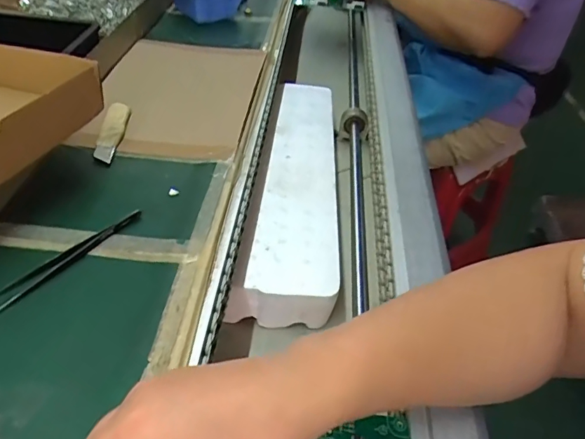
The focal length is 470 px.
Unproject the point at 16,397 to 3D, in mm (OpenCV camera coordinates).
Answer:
(-169, 109, 288)

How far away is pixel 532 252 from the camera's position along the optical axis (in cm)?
33.4

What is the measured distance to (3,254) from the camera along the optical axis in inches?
14.76

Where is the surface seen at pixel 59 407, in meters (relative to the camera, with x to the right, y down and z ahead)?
(-0.141, 0.113, 0.284)

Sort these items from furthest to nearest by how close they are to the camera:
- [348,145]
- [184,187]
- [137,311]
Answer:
[348,145] → [184,187] → [137,311]

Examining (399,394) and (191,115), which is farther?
(191,115)

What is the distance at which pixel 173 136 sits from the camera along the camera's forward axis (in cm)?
54.8

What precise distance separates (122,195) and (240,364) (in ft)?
0.86

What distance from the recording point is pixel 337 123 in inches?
29.86

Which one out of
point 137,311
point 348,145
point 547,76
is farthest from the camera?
point 547,76

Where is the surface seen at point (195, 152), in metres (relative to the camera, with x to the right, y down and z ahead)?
(-0.104, -0.072, 0.505)

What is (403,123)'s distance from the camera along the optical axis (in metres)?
0.54

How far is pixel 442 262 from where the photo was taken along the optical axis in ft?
1.30

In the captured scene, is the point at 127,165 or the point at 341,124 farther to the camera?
the point at 341,124

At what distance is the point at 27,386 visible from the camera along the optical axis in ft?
0.96

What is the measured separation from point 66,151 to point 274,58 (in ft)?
1.17

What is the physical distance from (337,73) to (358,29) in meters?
0.11

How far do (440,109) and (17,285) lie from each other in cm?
76.5

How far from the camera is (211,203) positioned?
431mm

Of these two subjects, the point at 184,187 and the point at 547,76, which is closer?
the point at 184,187

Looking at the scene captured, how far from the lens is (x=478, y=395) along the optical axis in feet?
0.94

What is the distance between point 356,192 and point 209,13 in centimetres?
41.8

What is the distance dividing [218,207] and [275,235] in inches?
3.37
